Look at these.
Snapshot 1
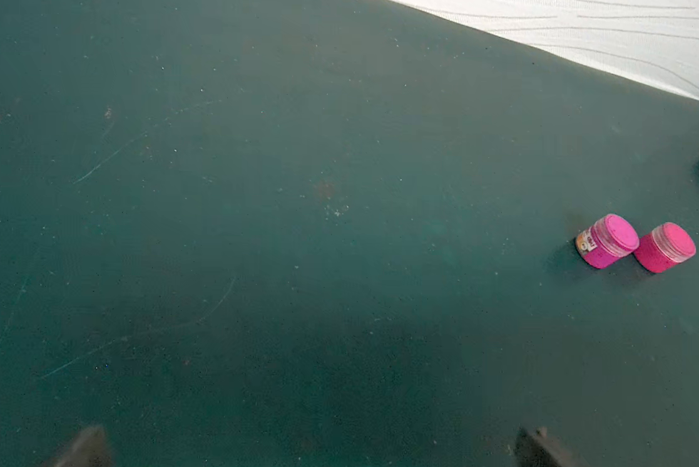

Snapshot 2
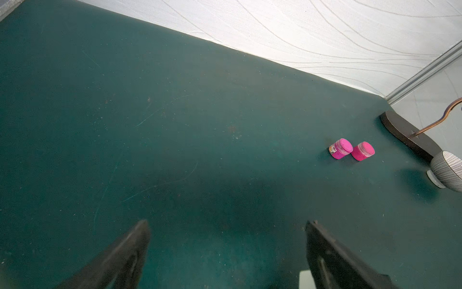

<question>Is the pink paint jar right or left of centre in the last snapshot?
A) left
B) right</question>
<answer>B</answer>
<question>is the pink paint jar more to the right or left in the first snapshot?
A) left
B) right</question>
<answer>B</answer>
